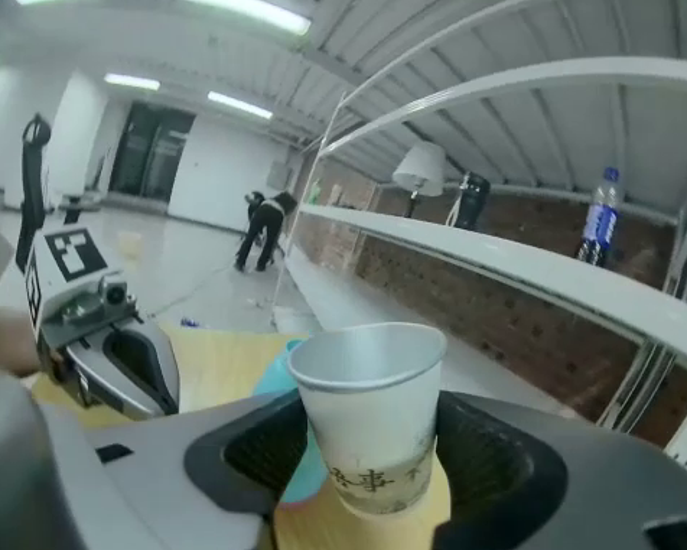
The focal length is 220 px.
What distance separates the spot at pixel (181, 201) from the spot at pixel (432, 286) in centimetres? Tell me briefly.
Around 550 centimeters.
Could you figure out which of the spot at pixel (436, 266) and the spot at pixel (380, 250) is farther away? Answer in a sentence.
The spot at pixel (380, 250) is farther.
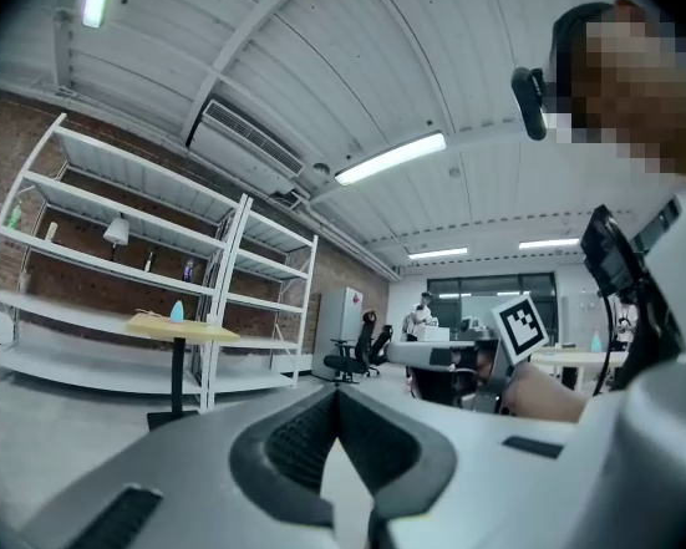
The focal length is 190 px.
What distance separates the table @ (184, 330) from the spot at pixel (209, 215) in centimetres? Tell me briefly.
Around 161 centimeters.
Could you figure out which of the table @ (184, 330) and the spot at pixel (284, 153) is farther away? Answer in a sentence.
The spot at pixel (284, 153) is farther.
